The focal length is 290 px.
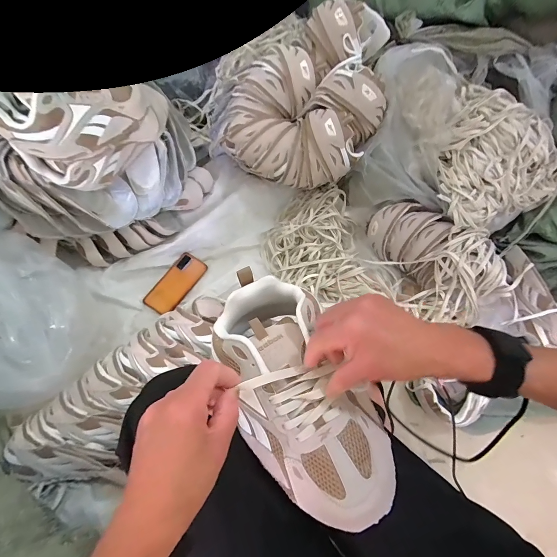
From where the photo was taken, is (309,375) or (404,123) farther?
(404,123)

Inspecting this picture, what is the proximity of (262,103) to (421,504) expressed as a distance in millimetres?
768

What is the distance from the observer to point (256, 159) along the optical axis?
2.276 feet

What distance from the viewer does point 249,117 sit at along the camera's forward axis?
0.692 m

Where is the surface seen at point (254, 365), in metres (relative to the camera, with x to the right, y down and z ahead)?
(-0.021, 0.080, 0.267)

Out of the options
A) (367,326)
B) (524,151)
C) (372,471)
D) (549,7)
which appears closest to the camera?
(367,326)

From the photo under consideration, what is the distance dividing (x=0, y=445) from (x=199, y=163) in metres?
0.743

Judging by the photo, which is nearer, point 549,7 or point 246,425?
point 246,425

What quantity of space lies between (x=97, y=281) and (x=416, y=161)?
31.84 inches

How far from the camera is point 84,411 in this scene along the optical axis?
524 millimetres

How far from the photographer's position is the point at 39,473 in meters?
0.525

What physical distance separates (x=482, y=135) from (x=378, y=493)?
679mm

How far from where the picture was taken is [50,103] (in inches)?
17.75

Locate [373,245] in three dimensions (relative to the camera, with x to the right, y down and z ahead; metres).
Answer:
(0.250, -0.085, 0.735)

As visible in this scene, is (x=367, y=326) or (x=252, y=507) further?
(x=252, y=507)

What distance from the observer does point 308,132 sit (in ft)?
2.113

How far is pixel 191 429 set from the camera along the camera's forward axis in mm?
193

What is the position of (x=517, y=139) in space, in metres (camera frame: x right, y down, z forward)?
(0.494, -0.286, 0.566)

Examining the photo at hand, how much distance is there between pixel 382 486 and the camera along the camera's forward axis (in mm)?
246

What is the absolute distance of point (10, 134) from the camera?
1.488ft

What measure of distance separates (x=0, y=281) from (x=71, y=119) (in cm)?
28.3

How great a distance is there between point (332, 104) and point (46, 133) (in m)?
0.522

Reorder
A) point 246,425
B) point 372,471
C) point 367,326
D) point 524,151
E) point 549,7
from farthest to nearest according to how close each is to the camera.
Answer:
point 549,7
point 524,151
point 246,425
point 372,471
point 367,326
